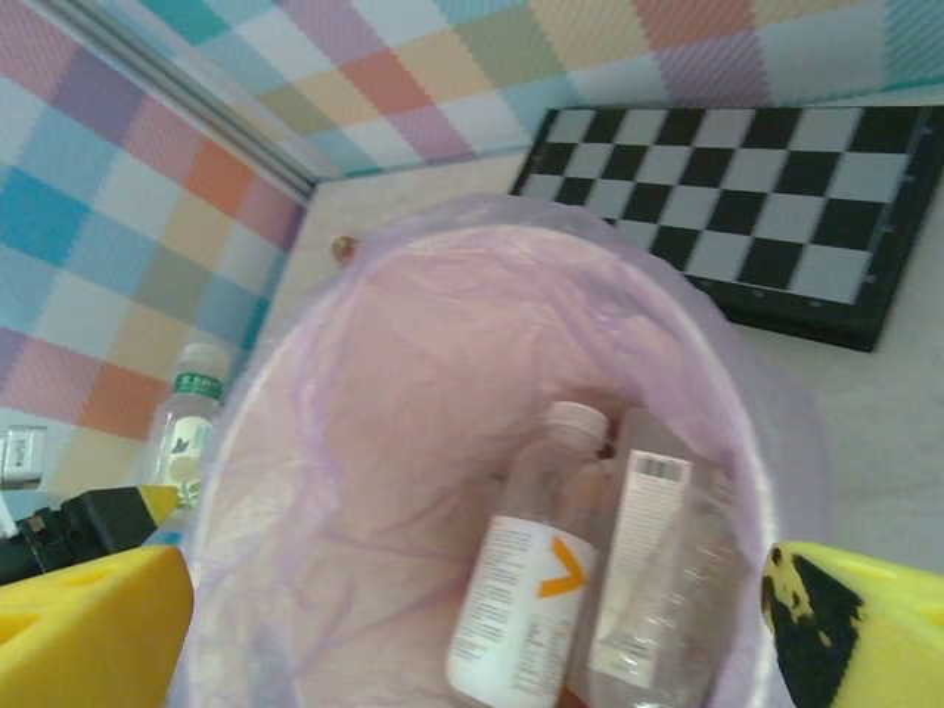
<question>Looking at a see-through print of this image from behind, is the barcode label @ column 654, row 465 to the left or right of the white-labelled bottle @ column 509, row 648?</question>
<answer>Left</answer>
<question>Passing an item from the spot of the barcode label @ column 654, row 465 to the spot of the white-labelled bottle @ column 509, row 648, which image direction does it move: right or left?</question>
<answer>Left</answer>
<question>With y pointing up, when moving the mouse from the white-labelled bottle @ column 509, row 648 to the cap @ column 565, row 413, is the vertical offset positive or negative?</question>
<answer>Positive</answer>
